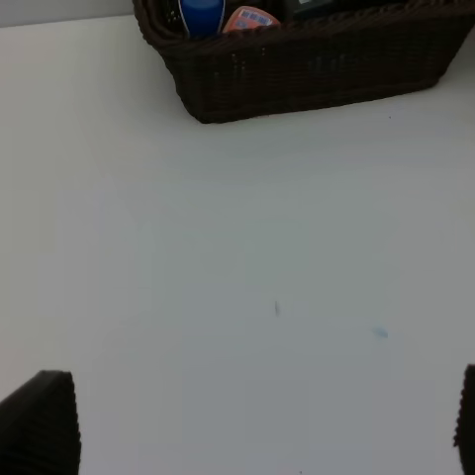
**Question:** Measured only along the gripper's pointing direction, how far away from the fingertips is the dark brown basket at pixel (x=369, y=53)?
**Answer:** 37.8 cm

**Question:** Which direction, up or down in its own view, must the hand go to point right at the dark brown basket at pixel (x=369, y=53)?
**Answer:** up

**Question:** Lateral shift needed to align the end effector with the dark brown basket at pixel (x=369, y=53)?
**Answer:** right 8.9 cm

